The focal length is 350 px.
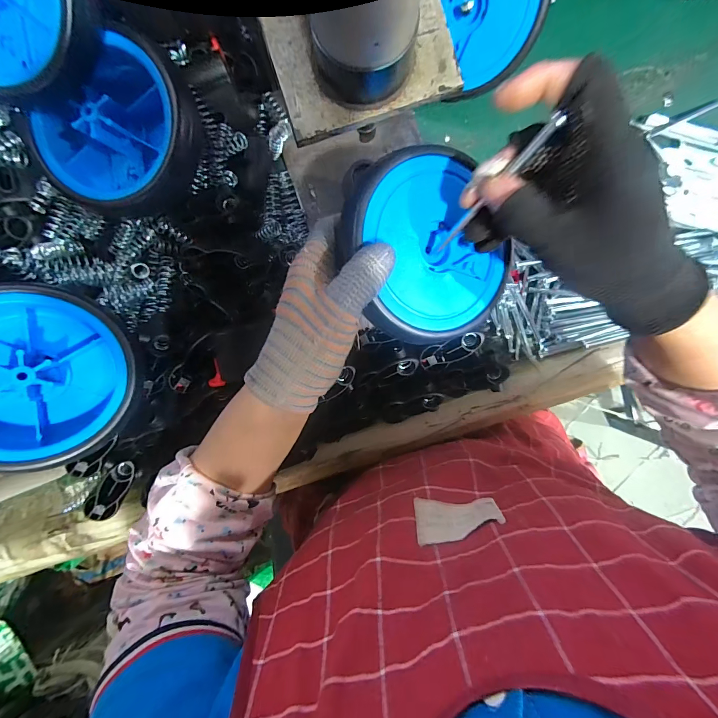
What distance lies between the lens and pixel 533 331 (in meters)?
0.368

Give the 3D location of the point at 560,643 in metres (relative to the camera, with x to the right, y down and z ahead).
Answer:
(0.090, 0.126, 0.156)

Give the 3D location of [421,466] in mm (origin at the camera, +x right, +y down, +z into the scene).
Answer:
(57, 97, 317)

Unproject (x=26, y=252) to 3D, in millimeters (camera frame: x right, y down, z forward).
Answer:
(-288, -92, 304)

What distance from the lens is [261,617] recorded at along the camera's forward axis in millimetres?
237

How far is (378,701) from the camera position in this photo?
0.164 meters

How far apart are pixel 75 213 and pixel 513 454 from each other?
45.8 centimetres

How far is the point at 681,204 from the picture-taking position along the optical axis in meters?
0.361

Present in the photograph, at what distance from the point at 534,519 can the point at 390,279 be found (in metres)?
0.189

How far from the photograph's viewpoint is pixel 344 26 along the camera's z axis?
14.4 centimetres

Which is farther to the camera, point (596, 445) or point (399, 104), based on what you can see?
point (596, 445)

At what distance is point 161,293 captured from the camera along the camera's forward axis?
13.22 inches

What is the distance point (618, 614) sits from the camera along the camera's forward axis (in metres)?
0.167

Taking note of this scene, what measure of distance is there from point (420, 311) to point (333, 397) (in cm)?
13.0

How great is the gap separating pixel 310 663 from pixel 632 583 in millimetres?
178

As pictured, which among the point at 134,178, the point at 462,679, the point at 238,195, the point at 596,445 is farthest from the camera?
the point at 596,445

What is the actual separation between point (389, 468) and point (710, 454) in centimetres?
24.6

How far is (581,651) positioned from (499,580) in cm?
5.0

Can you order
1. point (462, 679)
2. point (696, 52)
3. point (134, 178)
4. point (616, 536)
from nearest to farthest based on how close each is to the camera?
point (462, 679) → point (616, 536) → point (134, 178) → point (696, 52)

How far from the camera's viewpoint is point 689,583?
0.174m

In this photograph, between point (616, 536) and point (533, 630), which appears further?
point (616, 536)

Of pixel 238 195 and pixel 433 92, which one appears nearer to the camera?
pixel 433 92

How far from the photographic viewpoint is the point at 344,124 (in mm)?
173
